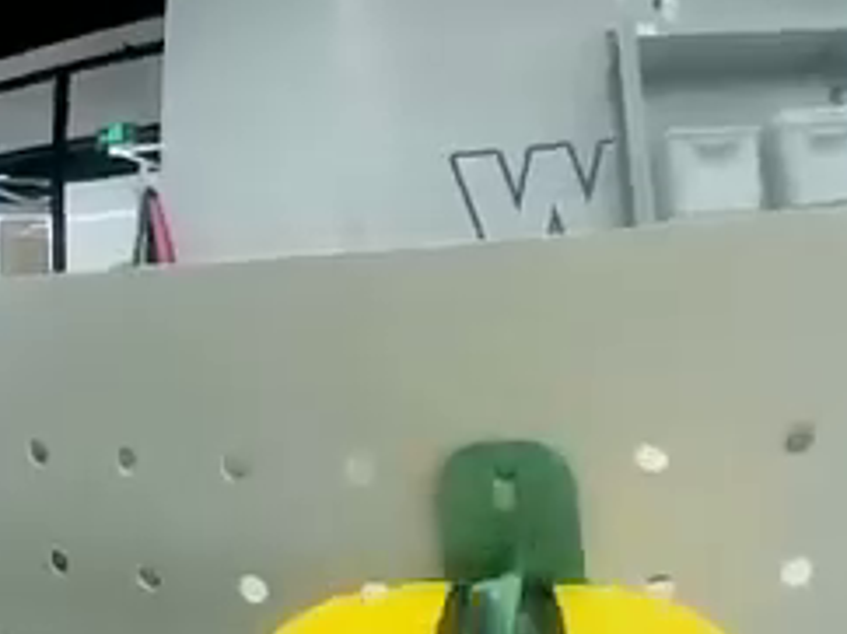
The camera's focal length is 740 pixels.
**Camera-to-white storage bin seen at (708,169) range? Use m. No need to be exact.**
I'd say 2.00 metres.

